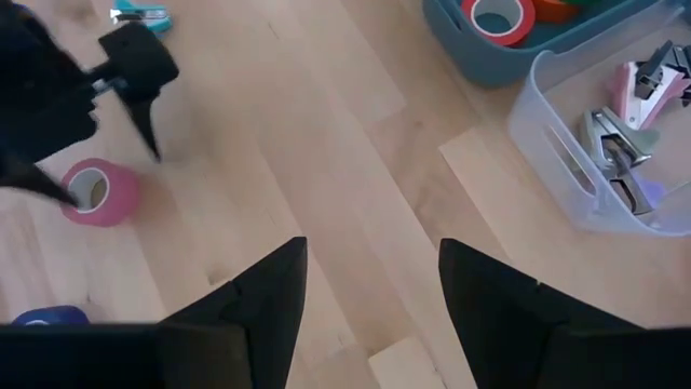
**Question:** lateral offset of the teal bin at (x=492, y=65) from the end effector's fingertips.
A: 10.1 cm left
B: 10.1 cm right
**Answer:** B

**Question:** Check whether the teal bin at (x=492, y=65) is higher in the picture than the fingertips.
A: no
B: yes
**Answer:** B

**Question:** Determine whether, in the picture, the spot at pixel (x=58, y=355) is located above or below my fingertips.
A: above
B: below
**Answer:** B

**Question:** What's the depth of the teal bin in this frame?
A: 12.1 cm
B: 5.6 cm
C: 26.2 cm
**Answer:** C

